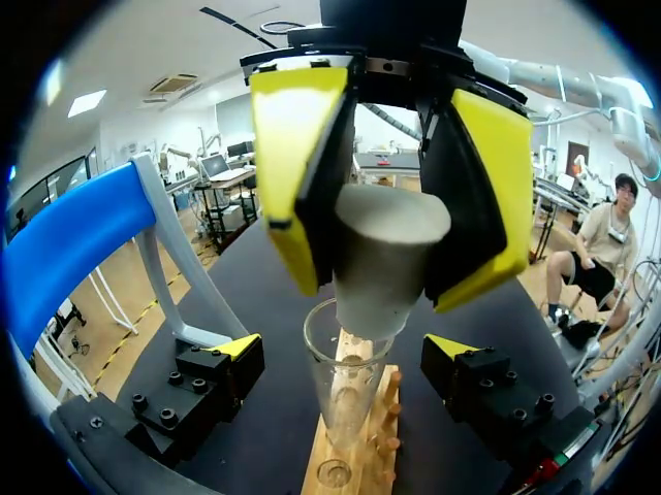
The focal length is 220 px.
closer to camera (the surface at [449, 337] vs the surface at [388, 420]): The surface at [388, 420].
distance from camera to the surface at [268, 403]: 201 mm.
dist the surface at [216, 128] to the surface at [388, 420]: 6820 mm.
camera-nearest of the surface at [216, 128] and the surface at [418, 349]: The surface at [418, 349].
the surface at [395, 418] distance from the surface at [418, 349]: 134 mm.
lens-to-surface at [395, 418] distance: 141 mm.
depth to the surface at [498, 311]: 297 mm.
